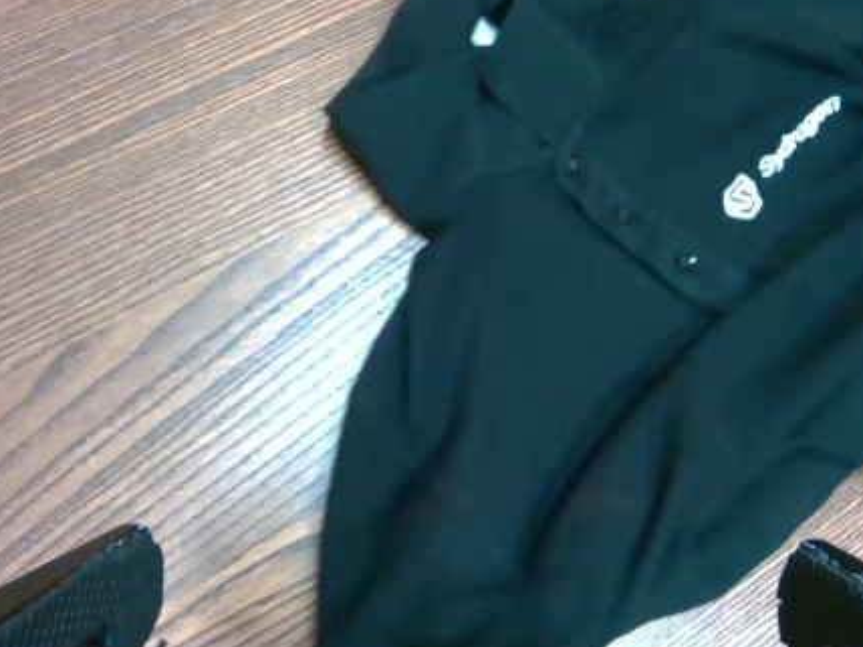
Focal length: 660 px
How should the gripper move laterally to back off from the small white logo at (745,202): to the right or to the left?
left
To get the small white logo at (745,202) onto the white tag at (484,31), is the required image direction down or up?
up
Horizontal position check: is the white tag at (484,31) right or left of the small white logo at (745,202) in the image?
left
